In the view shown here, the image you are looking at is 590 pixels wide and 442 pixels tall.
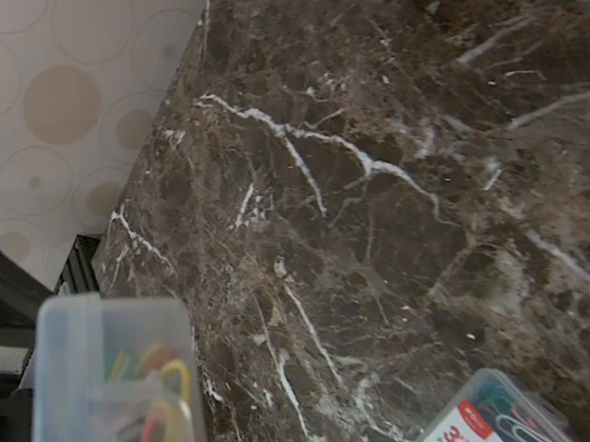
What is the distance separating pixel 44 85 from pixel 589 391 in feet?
1.89

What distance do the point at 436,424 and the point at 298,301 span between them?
13.4cm

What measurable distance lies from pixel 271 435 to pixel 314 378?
0.188ft

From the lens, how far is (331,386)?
15.19 inches

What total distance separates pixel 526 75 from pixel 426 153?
63 millimetres

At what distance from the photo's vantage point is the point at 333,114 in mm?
428

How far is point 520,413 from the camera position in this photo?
290 mm

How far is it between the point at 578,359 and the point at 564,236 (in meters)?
0.05

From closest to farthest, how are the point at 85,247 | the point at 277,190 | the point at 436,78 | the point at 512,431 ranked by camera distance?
the point at 512,431, the point at 436,78, the point at 277,190, the point at 85,247

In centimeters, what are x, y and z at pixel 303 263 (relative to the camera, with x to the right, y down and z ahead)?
(0.1, 2.9, 42.4)

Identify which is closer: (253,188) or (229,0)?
(253,188)

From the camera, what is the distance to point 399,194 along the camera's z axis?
0.38m

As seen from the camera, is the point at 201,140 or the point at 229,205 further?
the point at 201,140

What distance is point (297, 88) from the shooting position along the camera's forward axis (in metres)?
0.46

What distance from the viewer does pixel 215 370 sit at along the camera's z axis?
1.558 feet

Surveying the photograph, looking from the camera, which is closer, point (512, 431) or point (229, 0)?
point (512, 431)

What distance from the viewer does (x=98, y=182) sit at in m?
0.72

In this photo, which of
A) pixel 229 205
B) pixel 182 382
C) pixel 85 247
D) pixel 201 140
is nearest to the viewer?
pixel 182 382

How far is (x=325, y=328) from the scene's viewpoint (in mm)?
399

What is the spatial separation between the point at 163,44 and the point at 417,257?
1.467 feet

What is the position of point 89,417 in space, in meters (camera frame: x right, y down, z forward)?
(-0.027, 0.025, 0.068)

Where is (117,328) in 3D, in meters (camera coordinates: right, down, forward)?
(-0.026, 0.015, 0.077)

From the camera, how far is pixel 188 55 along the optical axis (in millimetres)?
602
